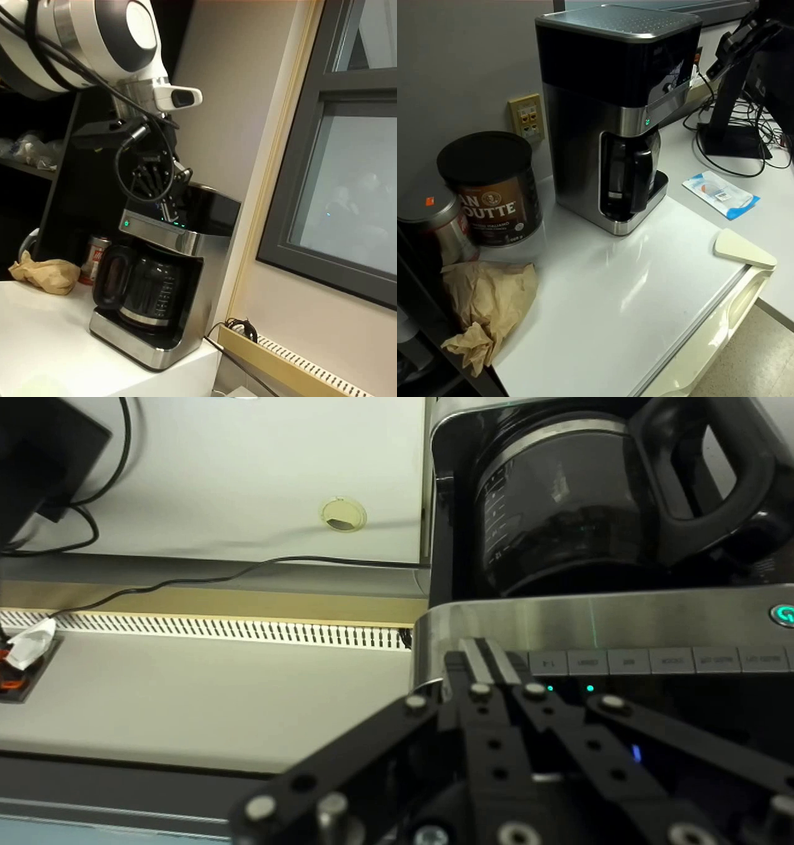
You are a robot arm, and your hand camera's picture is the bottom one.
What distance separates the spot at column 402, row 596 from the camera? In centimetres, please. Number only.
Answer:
76.7
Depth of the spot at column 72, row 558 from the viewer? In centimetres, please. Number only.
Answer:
88.7
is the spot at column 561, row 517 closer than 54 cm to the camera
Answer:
Yep.
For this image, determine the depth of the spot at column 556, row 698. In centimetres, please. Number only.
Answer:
12.7
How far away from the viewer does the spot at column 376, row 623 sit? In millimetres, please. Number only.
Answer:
677
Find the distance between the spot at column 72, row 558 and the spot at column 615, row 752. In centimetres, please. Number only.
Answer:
105.1
